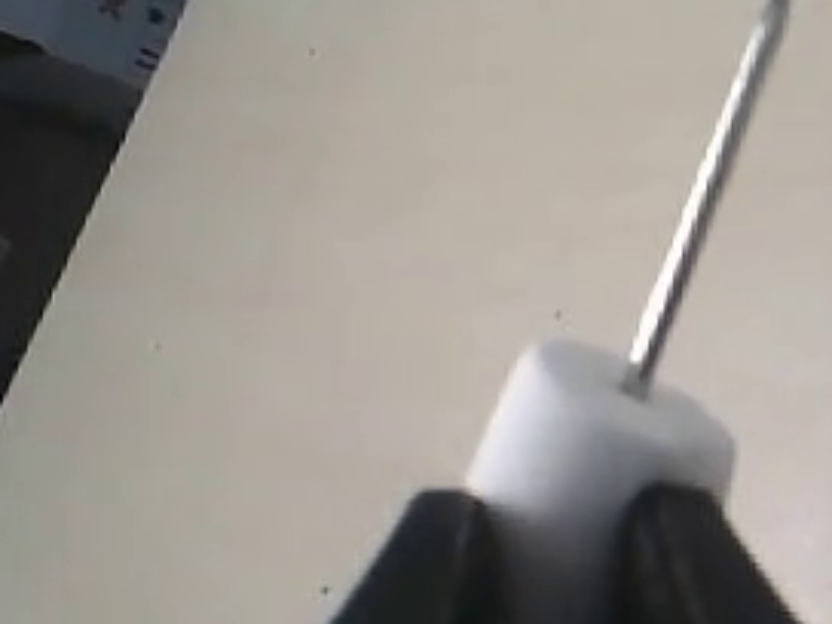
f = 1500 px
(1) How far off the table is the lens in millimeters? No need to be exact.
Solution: 273mm
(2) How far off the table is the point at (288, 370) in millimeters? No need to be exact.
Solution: 0mm
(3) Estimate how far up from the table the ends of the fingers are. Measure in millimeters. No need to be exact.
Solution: 196mm
